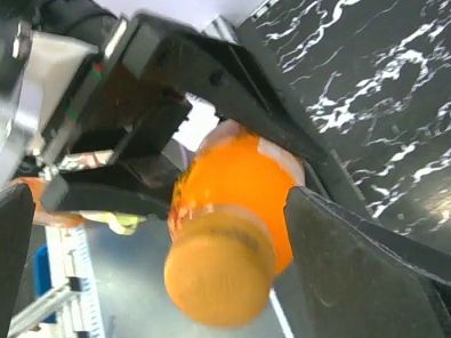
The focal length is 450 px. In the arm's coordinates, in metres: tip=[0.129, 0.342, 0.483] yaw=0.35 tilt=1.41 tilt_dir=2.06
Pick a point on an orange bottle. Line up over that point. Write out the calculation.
Orange bottle: at (230, 250)
Spot straight below the gripper: (216, 214)
Offset right in the picture ≈ 0.009 m
Offset up in the picture ≈ -0.017 m
Picture right, in the arm's axes = (cos(yaw), sin(yaw)) = (cos(0.35), sin(0.35)) = (0.939, 0.343)
Picture up, in the arm's axes = (-sin(yaw), cos(yaw)) = (-0.343, 0.939)
Move = offset right × picture right + offset up × picture up = 0.009 × (0.939, 0.343) + (-0.017) × (-0.343, 0.939) = (0.014, -0.013) m
Target = tip + move = (0.129, 0.342) + (0.014, -0.013) = (0.143, 0.329) m
Length of the move = √(0.014² + (-0.013)²) = 0.019 m
Lined up already (within 0.02 m)? 0.019 < 0.02, so yes
